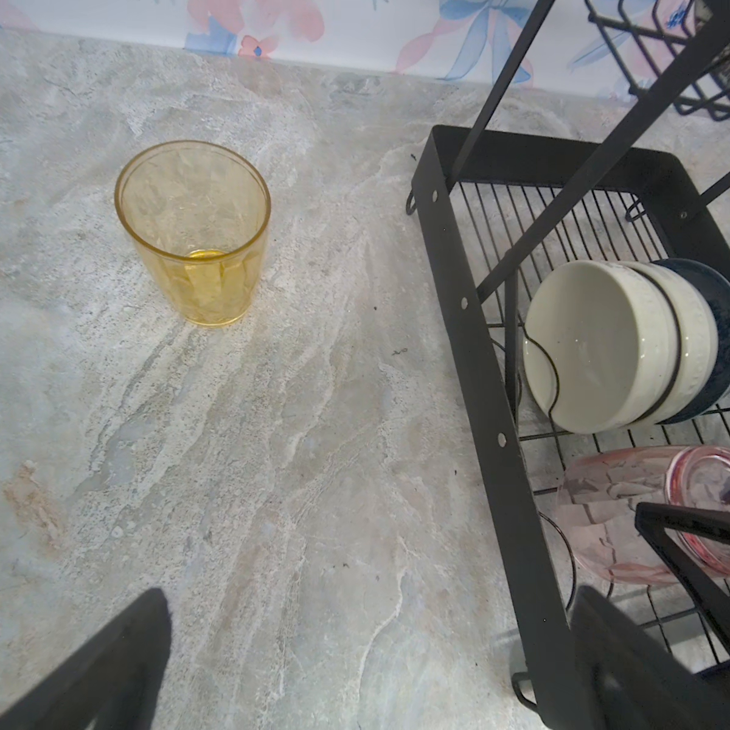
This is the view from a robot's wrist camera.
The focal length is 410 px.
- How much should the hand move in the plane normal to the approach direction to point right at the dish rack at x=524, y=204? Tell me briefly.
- Correction is 17.0 cm to the right and 4.3 cm up.
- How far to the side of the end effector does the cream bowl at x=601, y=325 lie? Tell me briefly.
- 15.7 cm to the right or so.
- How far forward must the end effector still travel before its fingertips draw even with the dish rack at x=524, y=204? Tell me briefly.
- 40.5 cm from the fingertips.
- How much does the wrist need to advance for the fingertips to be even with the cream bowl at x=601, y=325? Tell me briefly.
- Still 19.5 cm.
